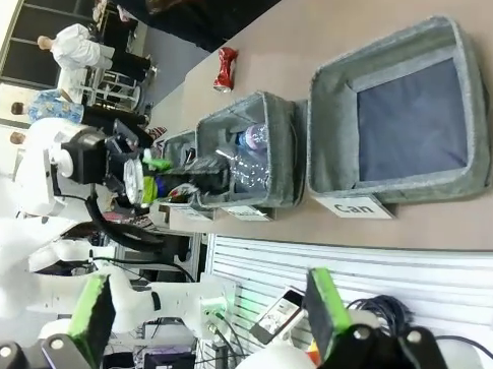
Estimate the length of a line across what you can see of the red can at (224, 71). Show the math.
Real span ≈ 13.0 cm
Opposite edges: (222, 91), (228, 47)
Span in the image = √((228 - 222)² + (91 - 47)²) = 44 px
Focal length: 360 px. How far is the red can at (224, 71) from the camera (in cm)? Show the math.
Distance from the camera = focal length × real span / span in the image = 360 × 13.0 / 44 = 106.4 cm
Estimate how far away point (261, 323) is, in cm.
80.5
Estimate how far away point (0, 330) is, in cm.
469.4
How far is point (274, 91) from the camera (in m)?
0.83
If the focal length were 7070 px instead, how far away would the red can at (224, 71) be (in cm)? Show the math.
Distance from the camera = focal length × real span / span in the image = 7070 × 13.0 / 44 = 2088.9 cm
